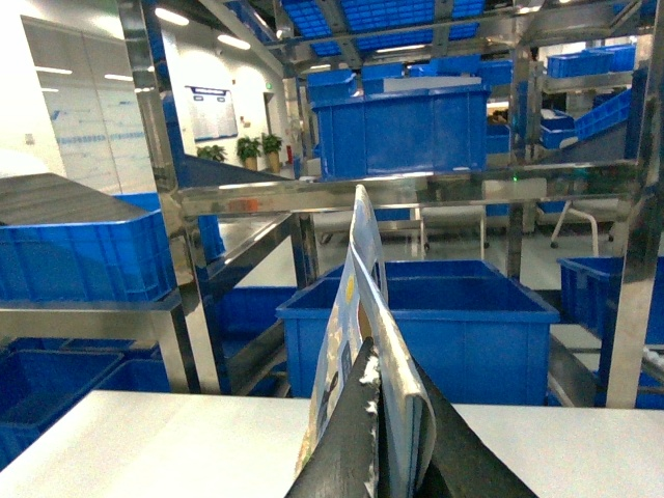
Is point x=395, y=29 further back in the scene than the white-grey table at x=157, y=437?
Yes.
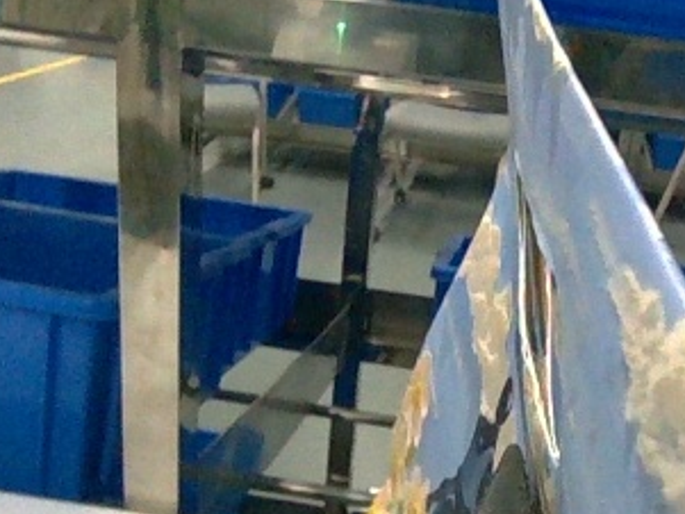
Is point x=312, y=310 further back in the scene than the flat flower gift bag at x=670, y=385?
Yes.
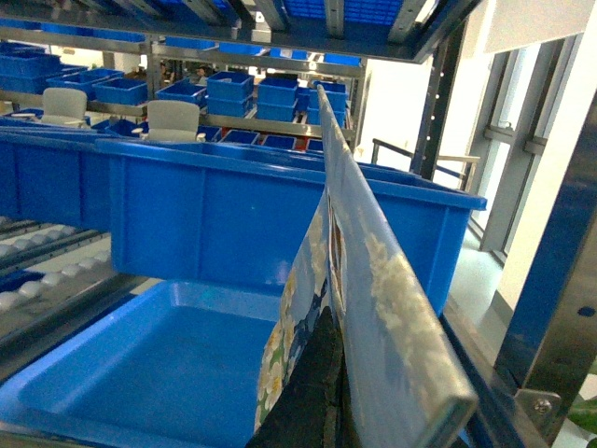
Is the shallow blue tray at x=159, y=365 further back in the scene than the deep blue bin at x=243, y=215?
No.
